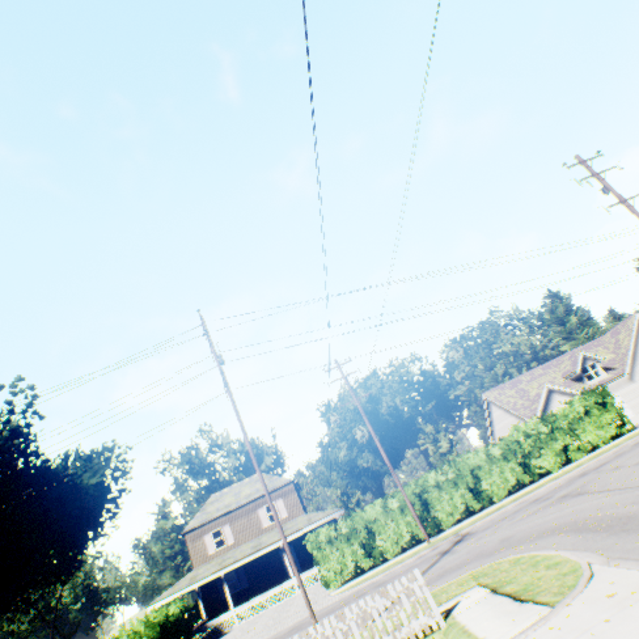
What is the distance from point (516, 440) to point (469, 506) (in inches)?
211

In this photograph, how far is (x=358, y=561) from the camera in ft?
81.0

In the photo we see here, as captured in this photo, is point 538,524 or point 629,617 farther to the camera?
point 538,524

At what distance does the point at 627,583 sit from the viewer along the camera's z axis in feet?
24.8

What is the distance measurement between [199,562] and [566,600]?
114 ft

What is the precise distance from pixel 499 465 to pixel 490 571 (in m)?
15.8

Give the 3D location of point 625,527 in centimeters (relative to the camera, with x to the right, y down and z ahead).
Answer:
(760, 520, 1063)

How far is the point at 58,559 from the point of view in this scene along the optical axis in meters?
48.6

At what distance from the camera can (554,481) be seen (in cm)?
2297

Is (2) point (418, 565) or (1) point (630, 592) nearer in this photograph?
(1) point (630, 592)

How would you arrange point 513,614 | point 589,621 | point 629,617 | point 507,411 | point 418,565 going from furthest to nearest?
1. point 507,411
2. point 418,565
3. point 513,614
4. point 589,621
5. point 629,617

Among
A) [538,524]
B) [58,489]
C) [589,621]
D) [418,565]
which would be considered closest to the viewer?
[589,621]

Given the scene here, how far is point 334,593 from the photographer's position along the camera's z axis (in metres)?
22.3

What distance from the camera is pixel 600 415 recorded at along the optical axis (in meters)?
28.0

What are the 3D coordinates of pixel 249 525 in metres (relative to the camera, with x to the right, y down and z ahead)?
(-6.19, 18.13, 36.54)

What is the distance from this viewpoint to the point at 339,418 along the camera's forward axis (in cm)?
7825

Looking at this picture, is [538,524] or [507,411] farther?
[507,411]

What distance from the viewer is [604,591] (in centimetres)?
769

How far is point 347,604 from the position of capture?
18356 millimetres

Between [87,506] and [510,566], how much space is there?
48710 mm

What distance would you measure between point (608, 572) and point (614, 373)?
125 feet

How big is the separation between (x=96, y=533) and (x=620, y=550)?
58.5 metres

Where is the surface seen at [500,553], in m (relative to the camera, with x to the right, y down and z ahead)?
(5.98, 7.77, 14.02)
